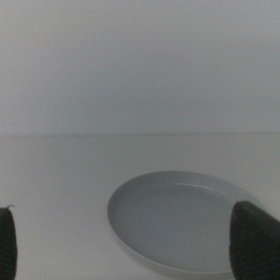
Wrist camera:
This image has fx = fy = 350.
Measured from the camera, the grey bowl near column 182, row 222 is 41 cm away.
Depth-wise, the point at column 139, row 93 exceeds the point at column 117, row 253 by 25 cm.
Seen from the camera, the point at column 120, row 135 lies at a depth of 64 cm.
